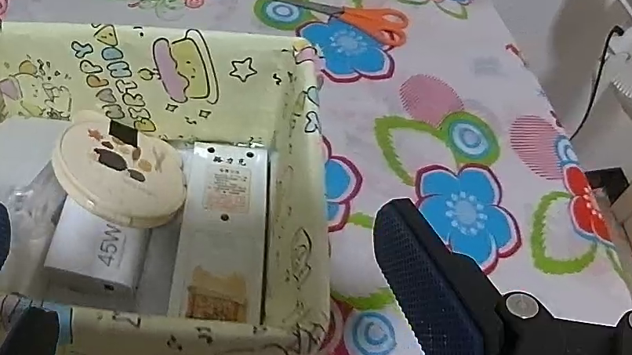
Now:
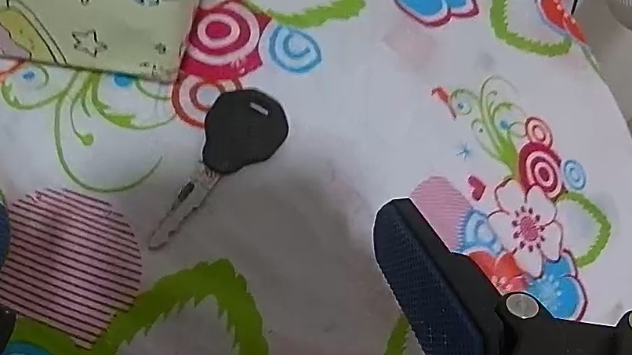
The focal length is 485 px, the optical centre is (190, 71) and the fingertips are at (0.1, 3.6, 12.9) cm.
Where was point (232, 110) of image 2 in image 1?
out of view
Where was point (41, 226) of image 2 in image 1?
out of view
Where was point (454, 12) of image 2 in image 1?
[501, 252]
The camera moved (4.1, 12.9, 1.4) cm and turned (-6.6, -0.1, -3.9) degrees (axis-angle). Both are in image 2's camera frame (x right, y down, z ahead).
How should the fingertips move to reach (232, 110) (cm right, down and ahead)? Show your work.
Same point in image 1: out of view, so can't triangulate
Depth by eye ≈ 19.0 cm
Right of the camera = (x − centre x) × depth / focal length = (232 − 190) × 19.0 / 485 = 1.6 cm
Down from the camera = (y − centre y) × depth / focal length = (110 − 71) × 19.0 / 485 = 1.5 cm
From the fingertips = (right, down, depth) − fingertips = (1.6, 1.5, 19.0) − (0.1, 3.6, 12.9) = (1.5, -2.1, 6.1) cm
Between the fingers? no
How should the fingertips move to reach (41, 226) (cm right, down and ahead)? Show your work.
Same point in image 1: out of view, so can't triangulate
Depth by eye ≈ 15.9 cm
Right of the camera ≈ -5.2 cm
Down from the camera ≈ 5.5 cm
From the fingertips = (right, down, depth) − fingertips = (-5.2, 5.5, 15.9) − (0.1, 3.6, 12.9) = (-5.3, 1.9, 3.0) cm
Between the fingers? no
